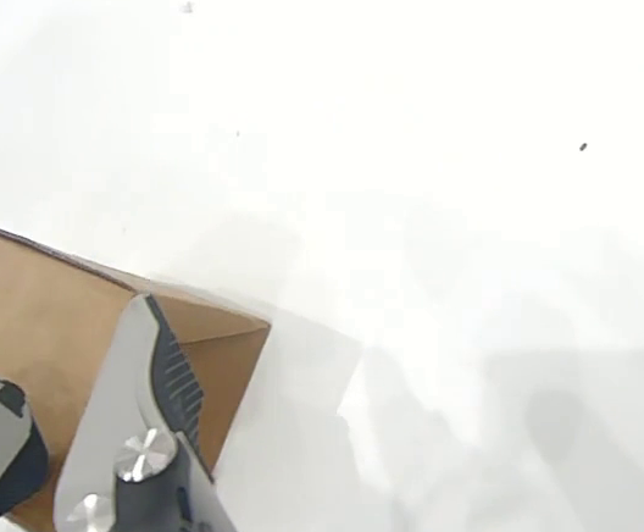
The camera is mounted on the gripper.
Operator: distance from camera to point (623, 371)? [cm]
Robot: 18.5 centimeters.
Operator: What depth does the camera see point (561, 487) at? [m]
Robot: 0.184 meters.
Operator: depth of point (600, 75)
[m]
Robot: 0.221 meters.
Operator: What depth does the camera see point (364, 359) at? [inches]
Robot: 9.2 inches.
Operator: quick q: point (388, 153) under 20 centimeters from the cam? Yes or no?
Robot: No.
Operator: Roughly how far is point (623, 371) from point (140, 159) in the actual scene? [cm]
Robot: 26.8 centimeters.
